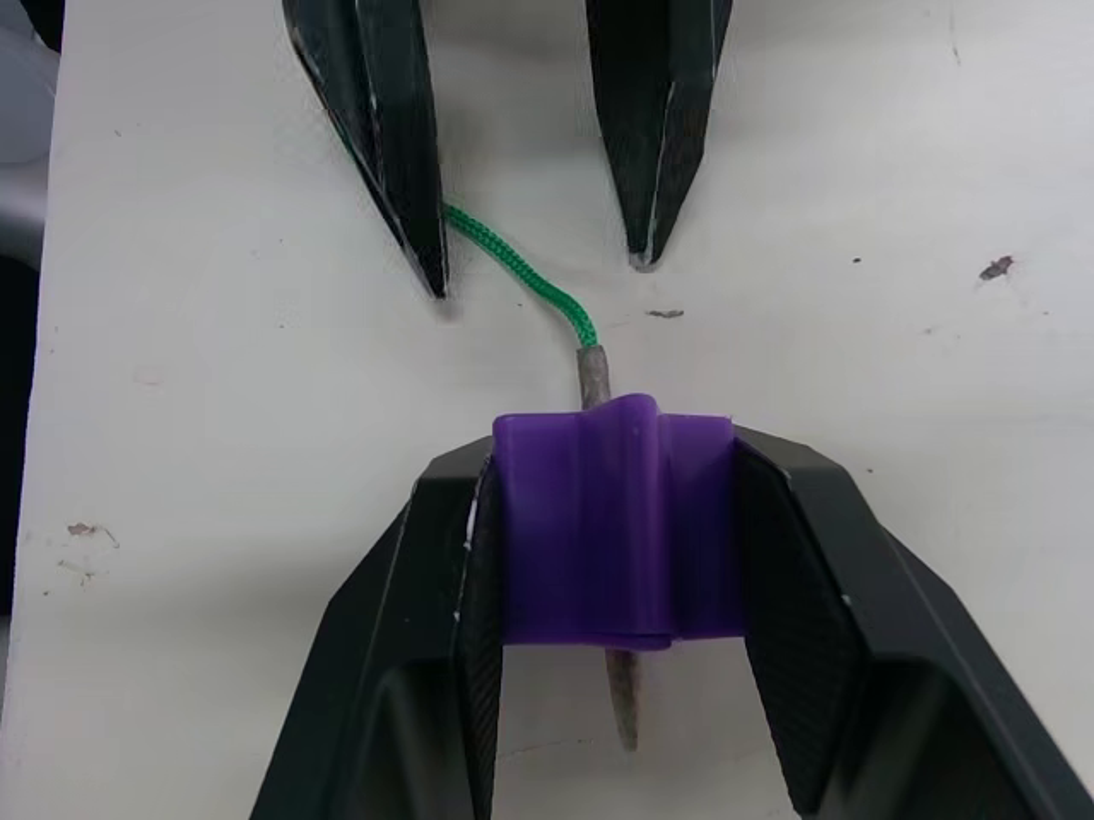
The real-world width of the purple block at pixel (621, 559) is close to 3 centimetres.
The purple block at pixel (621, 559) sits 8 centimetres from the camera.
